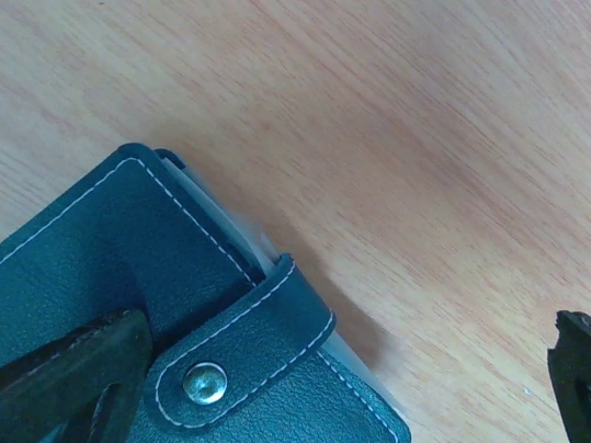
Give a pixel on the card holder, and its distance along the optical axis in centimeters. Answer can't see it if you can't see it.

120,274, 9.2cm

